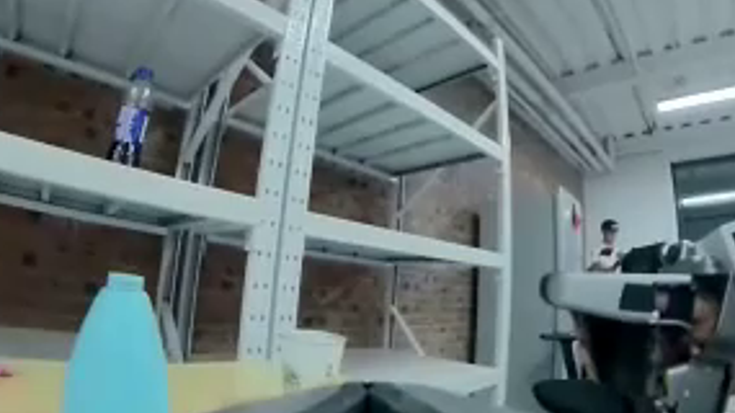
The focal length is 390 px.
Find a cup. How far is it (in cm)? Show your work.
Location: (313, 360)
Opposite edges: (279, 356), (344, 356)
Apparent span = 344 - 279 = 65 px
Real span ≈ 7.3 cm
Depth = focal length × real span / apparent span = 390 × 7.3 / 65 = 43.8 cm
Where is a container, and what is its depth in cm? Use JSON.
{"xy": [119, 360], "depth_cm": 22.3}
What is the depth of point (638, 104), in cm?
365.6
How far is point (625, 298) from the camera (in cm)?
22.4
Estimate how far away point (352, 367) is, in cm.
126.9
